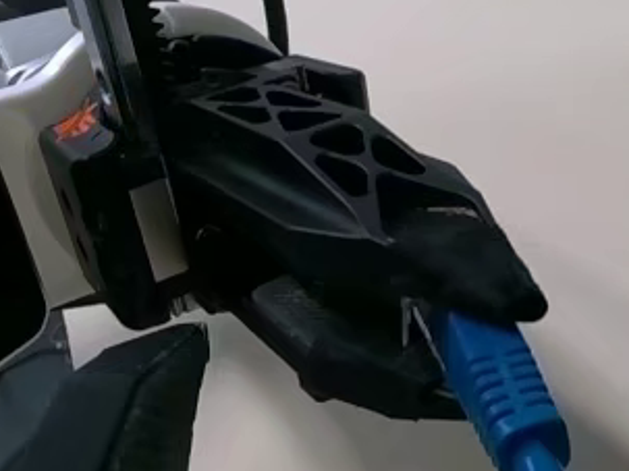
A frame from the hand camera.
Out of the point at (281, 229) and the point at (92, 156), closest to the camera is the point at (281, 229).
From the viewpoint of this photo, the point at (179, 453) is 8.8 centimeters away.
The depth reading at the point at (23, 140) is 16.5 centimeters.
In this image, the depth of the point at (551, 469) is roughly 9.2 centimeters.
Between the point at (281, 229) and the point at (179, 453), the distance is 4.5 centimeters.
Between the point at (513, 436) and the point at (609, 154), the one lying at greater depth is the point at (609, 154).
